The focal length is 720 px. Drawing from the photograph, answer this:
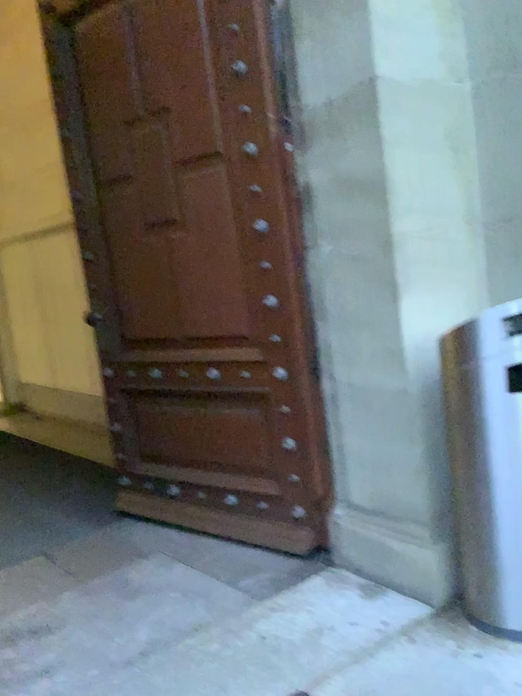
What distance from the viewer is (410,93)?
2375 millimetres

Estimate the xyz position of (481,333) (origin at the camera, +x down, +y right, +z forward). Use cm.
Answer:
(-4, 65, 210)

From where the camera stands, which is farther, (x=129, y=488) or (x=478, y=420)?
(x=129, y=488)

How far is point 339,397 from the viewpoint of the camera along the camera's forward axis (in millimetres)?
2787

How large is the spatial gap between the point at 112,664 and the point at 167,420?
4.53 ft

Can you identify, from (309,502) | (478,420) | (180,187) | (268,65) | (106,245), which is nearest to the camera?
(478,420)

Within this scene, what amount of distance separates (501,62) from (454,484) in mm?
1462

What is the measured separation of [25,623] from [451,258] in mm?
2076

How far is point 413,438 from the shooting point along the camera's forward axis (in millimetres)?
2483

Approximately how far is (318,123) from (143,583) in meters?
1.94

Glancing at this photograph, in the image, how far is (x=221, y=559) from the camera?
3127 millimetres

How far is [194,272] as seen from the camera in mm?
3248

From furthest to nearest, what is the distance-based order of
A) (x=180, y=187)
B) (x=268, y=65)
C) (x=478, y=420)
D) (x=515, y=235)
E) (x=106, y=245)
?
1. (x=106, y=245)
2. (x=180, y=187)
3. (x=268, y=65)
4. (x=515, y=235)
5. (x=478, y=420)

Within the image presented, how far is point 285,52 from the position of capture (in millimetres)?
2683

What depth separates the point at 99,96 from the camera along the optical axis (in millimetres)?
3474

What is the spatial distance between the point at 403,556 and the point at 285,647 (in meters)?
0.53

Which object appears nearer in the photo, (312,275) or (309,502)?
(312,275)

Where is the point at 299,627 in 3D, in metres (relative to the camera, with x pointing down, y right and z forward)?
(0.93, 0.13, 2.41)

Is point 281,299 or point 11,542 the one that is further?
point 11,542

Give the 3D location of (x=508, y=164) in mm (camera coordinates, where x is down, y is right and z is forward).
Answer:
(-648, 872, 2497)

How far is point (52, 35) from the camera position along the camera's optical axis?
146 inches

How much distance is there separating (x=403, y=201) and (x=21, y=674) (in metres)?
1.99

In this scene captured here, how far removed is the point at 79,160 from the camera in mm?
3664
